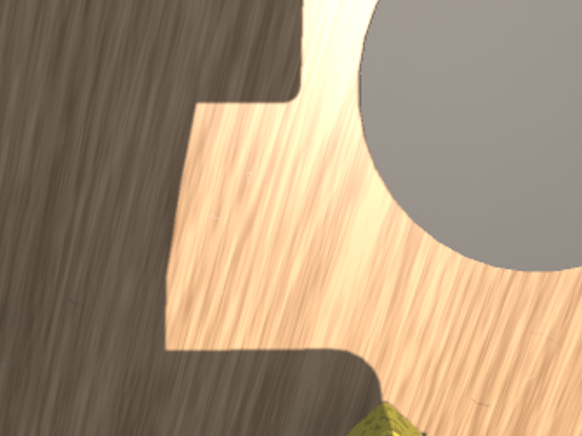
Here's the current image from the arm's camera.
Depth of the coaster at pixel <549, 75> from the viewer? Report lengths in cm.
It's about 23.1 centimeters away.
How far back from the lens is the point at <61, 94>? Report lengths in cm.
Somewhere near 24.2 centimeters.
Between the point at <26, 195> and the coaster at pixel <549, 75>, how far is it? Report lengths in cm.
Roughly 14.6 centimeters.
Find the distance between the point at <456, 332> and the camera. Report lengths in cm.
The point at <456, 332> sits about 25.3 centimeters away.
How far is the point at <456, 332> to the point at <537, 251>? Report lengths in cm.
It comes to 3.4 centimeters.
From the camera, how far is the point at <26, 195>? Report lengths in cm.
The depth is 24.9 centimeters.
